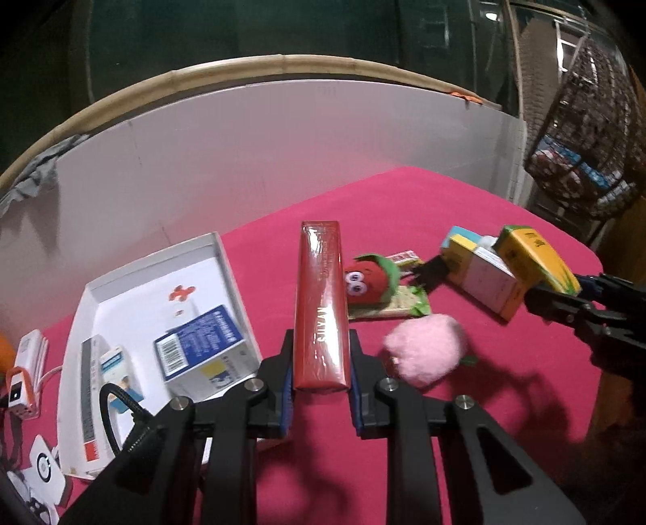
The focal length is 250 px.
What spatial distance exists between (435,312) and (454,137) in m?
0.827

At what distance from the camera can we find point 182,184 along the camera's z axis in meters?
0.333

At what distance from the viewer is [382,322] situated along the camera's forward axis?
0.830 ft

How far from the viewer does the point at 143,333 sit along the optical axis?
0.249 m

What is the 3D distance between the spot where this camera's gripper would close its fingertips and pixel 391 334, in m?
0.094

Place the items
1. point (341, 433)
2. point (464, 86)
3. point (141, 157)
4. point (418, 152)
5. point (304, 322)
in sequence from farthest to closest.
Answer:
point (464, 86), point (418, 152), point (141, 157), point (341, 433), point (304, 322)

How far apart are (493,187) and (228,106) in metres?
1.649

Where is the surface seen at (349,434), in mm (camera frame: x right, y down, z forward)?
(22, 130, 169)

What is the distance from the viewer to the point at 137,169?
0.897 ft

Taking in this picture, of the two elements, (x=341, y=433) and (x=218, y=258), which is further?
(x=218, y=258)

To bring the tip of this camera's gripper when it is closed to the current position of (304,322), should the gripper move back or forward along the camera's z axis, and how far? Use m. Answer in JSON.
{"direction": "back", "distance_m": 0.035}

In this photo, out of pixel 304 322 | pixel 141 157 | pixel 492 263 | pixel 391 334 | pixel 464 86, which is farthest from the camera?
pixel 464 86

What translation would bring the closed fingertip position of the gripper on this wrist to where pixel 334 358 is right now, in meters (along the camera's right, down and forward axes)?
(0.005, -0.003, -0.042)

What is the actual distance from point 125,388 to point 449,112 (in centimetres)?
105.7

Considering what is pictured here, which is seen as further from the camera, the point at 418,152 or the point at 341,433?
the point at 418,152

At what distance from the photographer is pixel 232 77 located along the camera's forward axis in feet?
1.029

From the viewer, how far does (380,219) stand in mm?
415

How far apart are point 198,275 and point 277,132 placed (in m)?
0.278

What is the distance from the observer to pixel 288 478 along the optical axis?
0.142m

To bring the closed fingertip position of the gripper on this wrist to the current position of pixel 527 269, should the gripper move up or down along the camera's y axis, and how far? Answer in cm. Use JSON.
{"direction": "up", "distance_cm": 3.7}

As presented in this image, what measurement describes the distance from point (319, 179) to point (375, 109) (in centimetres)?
22.8

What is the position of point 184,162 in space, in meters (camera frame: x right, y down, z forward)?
(-0.214, -0.170, 0.318)

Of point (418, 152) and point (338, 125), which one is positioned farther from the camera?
point (418, 152)

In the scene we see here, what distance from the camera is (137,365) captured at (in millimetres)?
213

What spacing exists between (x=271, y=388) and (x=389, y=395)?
4.0 centimetres

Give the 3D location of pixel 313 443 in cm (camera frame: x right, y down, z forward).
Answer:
(-0.7, 13.6, 16.5)

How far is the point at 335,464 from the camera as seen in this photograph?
0.492ft
